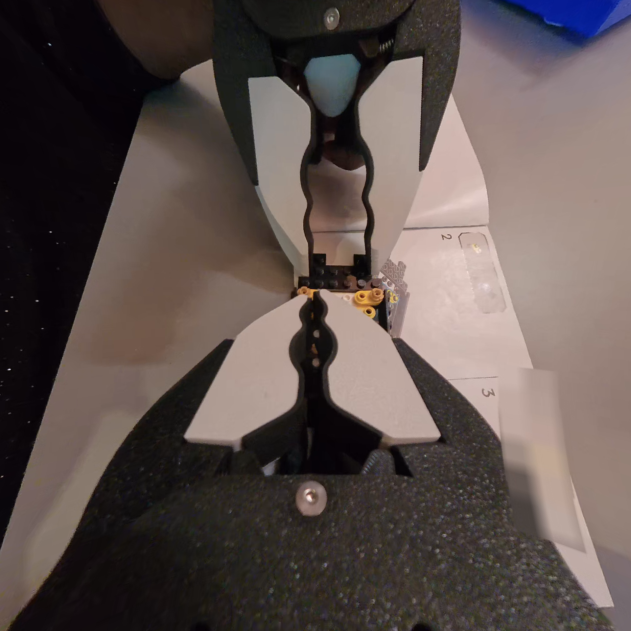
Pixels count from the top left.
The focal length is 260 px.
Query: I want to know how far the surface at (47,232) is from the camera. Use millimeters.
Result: Estimated at 171 millimeters.
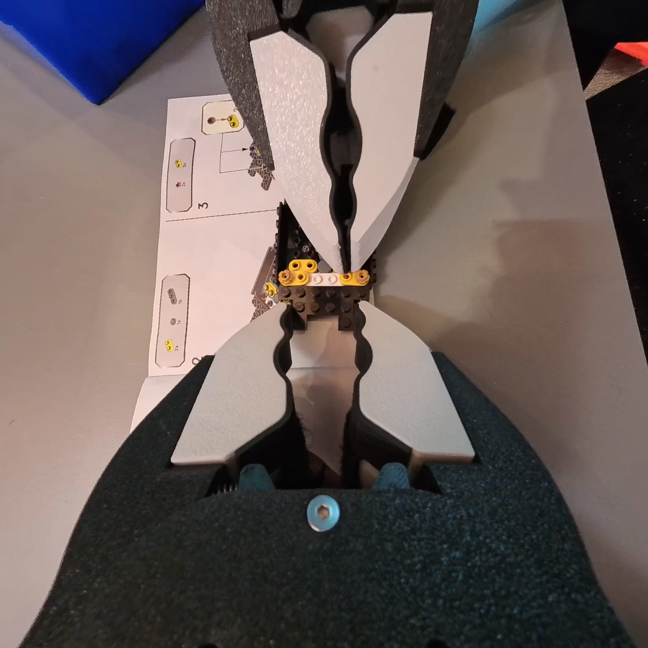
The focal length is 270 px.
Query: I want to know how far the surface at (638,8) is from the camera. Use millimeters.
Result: Estimated at 217 millimeters.
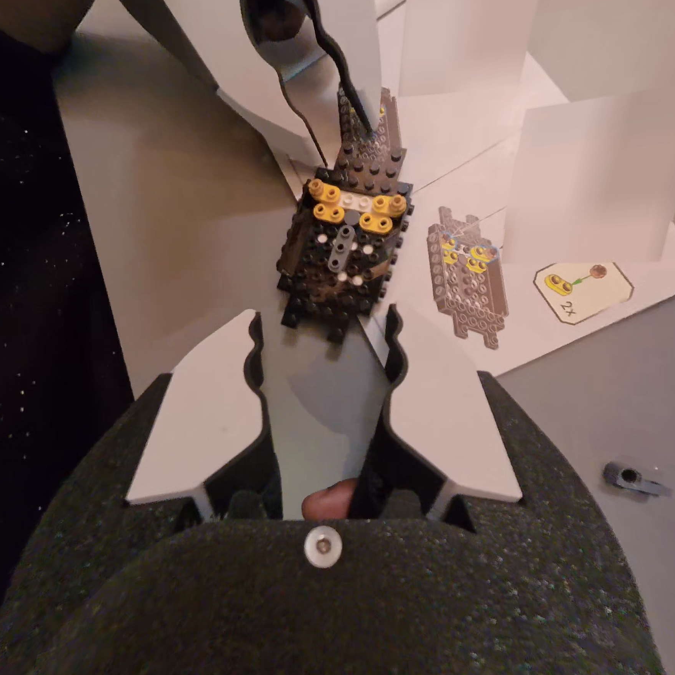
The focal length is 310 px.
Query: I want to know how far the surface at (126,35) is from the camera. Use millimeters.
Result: Estimated at 207 millimeters.
